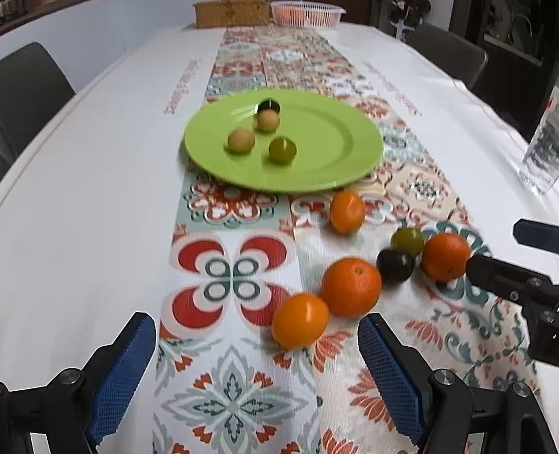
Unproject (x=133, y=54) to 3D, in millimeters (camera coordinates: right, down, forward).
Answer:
(-399, -495, 669)

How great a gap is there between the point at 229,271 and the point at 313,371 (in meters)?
0.10

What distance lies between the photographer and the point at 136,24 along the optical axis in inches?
57.14

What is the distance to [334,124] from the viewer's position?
35.5cm

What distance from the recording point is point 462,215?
271 mm

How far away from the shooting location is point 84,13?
98.3cm

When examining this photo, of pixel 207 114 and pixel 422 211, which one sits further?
pixel 207 114

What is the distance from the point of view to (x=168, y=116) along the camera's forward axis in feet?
1.25

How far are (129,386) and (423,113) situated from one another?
0.51 m

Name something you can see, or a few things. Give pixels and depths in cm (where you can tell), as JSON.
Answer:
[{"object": "white basket", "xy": [306, 13], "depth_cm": 80.6}, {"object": "clear water bottle", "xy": [557, 125]}, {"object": "green plate", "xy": [333, 149], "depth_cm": 31.9}, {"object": "brown box", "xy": [231, 13], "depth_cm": 82.2}]

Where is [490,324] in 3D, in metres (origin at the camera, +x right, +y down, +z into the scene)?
(0.172, 0.076, 0.188)

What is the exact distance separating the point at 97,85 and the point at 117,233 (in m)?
0.48

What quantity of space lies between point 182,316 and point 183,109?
0.32 meters

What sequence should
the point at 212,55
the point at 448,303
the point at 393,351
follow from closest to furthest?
the point at 393,351
the point at 448,303
the point at 212,55

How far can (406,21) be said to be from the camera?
5.339ft

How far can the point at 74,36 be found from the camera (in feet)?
3.13

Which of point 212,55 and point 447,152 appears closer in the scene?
point 447,152

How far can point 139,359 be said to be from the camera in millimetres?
91
